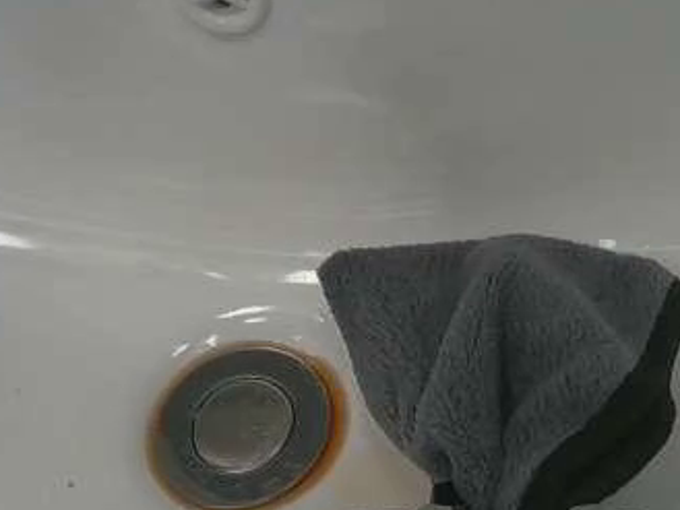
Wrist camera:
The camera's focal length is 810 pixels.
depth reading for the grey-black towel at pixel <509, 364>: 179mm.
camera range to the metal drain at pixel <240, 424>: 265mm.
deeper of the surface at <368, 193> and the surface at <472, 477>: The surface at <368, 193>.
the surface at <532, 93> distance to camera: 224mm.
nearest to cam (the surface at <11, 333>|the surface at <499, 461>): The surface at <499, 461>.
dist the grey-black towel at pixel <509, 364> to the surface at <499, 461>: 23mm.
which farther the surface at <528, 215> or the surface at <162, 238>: The surface at <162, 238>.
